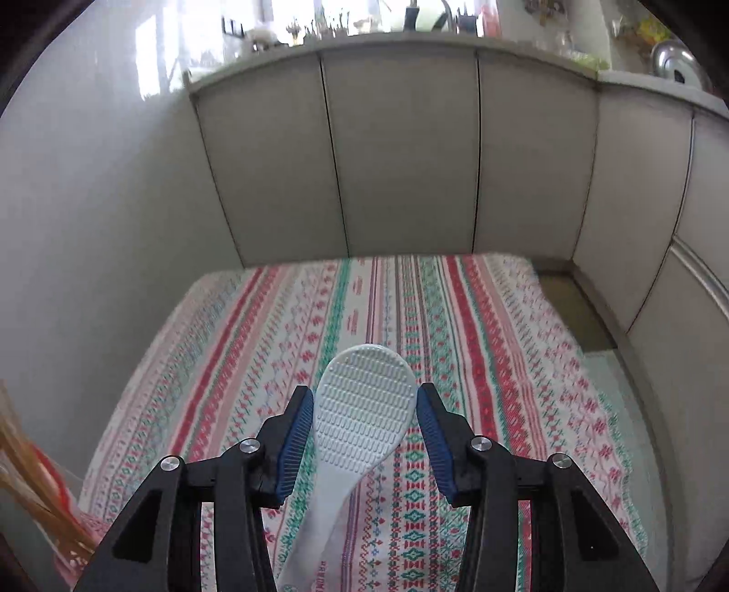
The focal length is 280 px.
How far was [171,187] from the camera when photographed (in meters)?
0.55

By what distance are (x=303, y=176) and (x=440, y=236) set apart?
18.30 inches

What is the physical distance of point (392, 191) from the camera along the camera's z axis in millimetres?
756

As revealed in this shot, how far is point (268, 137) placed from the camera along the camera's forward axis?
650 mm

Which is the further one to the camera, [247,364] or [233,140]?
[233,140]

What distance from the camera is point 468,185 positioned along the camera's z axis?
2.351 ft

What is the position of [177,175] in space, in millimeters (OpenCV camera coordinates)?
(-518, -399, 565)

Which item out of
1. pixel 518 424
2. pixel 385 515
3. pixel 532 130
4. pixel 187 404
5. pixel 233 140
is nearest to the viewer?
pixel 385 515

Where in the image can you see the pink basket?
(65, 570)

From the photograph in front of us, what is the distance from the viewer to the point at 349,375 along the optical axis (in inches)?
4.82

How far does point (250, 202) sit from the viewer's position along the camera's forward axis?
0.81 meters

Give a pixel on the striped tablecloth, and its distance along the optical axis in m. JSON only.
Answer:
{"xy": [492, 364], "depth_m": 0.283}

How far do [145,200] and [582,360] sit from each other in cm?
89.0

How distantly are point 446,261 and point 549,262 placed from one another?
2.324 feet

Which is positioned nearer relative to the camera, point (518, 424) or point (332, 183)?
point (518, 424)

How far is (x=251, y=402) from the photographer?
0.934 ft

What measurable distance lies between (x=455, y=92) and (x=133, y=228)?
0.86m

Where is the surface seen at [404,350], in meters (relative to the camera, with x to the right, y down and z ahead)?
(0.044, 0.034, 0.315)

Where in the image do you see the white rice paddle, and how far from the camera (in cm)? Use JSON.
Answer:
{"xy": [362, 412], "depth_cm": 11.6}

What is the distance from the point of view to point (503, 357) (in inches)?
11.31
